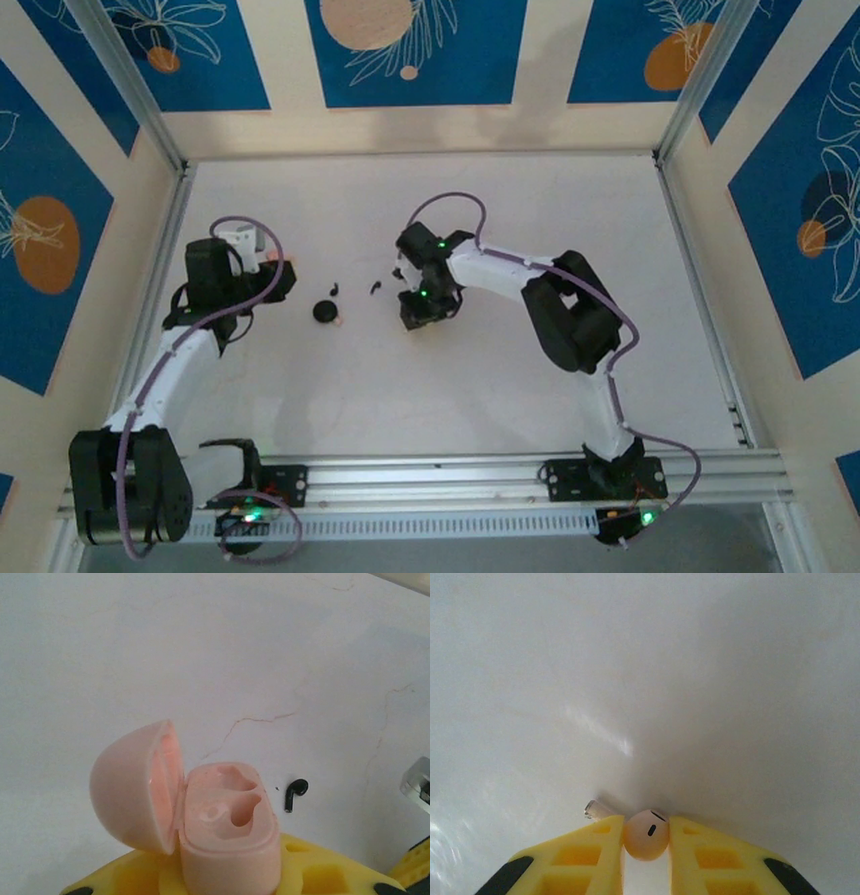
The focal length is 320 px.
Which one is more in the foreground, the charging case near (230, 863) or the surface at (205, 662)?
The nearer one is the charging case near (230, 863).
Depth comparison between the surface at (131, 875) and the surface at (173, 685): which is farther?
That's the surface at (173, 685).
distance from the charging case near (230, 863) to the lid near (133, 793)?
That's roughly 2.3 cm.
